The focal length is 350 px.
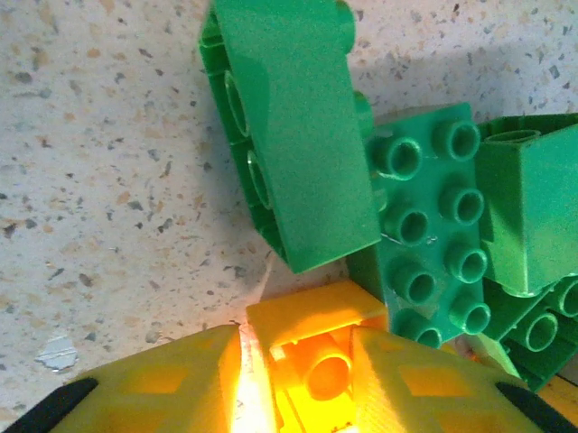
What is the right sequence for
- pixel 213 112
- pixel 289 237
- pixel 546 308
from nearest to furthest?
pixel 289 237 < pixel 213 112 < pixel 546 308

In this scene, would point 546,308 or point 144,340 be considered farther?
point 546,308

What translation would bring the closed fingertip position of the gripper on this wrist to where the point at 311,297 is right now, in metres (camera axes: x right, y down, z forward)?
(0.005, -0.012, 0.004)

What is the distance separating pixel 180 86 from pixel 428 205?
6.4 centimetres

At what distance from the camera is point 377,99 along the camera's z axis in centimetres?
9.6

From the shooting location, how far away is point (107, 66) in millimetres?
74

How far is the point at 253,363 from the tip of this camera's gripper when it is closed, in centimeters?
1.7

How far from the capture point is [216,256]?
0.300 feet

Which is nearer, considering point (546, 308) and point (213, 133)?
point (213, 133)

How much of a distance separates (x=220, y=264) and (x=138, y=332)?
1.06 inches

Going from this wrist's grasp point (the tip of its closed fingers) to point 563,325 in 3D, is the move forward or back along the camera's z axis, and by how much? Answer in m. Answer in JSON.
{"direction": "forward", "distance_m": 0.021}

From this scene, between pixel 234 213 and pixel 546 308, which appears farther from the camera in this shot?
pixel 546 308

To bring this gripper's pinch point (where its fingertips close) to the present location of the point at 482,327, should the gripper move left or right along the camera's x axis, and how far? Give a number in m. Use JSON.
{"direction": "right", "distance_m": 0.051}

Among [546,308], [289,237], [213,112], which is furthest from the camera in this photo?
[546,308]

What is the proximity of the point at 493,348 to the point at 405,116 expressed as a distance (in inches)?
2.93

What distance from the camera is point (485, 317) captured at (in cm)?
9.4

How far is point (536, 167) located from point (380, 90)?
0.139 feet

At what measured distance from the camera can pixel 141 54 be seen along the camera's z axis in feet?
0.249

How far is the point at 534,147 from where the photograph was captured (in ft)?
0.250

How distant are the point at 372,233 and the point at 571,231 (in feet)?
0.187

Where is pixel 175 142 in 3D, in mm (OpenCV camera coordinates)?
(-27, -17, 82)

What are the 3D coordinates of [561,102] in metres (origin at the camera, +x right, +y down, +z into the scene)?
(0.093, -0.039, 0.118)

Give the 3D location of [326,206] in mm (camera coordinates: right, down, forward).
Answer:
(7, -2, 63)

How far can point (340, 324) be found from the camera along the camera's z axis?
3.27 inches

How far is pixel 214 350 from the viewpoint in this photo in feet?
0.244

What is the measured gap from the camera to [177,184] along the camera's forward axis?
0.084 m
